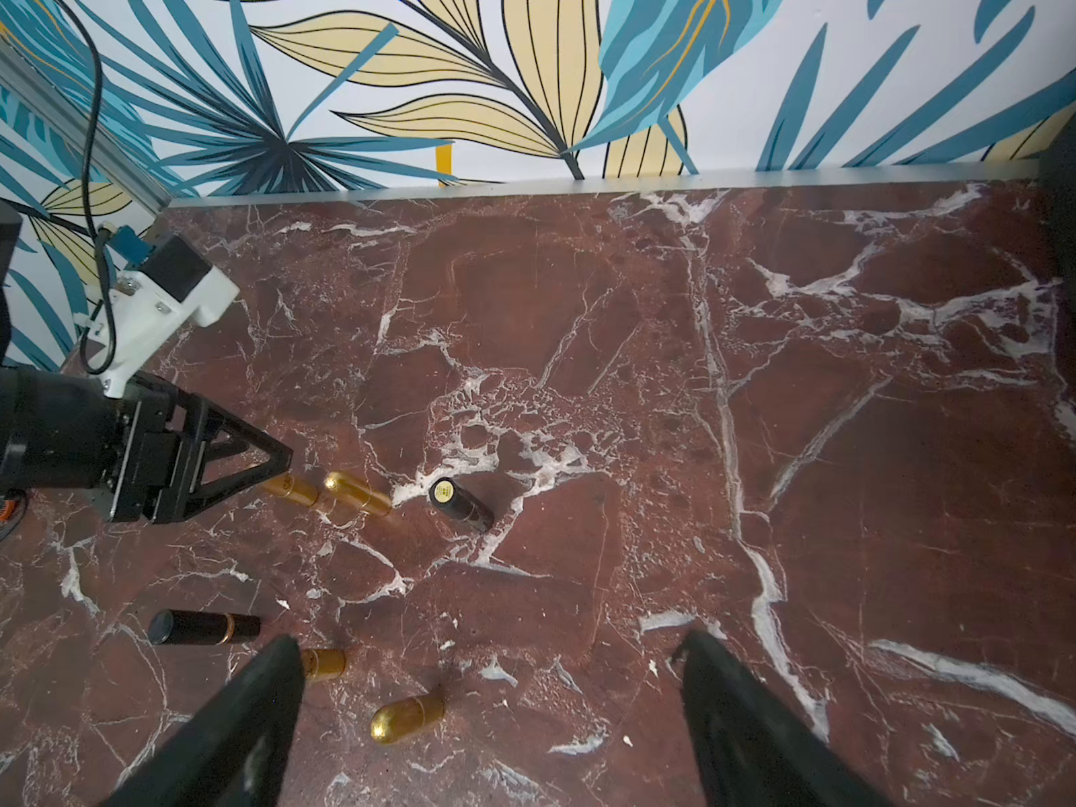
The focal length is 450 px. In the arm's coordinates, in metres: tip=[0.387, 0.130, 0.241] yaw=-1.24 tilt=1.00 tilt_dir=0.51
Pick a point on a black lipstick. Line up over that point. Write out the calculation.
Black lipstick: at (459, 504)
Spot straight below the gripper: (583, 668)
Gap right in the picture: about -0.063 m
Gap up in the picture: about 0.082 m
Picture right, in the arm's axes = (cos(yaw), sin(yaw)) = (cos(-1.24), sin(-1.24)) = (0.325, -0.946)
Picture up, in the arm's axes = (-sin(yaw), cos(yaw)) = (0.946, 0.325)
Move = gap right * picture right + gap up * picture up = -0.063 * (0.325, -0.946) + 0.082 * (0.946, 0.325) = (0.057, 0.086) m
Target = tip + move = (0.387, 0.130) + (0.057, 0.086) = (0.444, 0.216) m
Length of the move = sqrt(0.057^2 + 0.086^2) = 0.103 m
Lined up to begin with (within 0.02 m)? 0.103 >= 0.02, so no
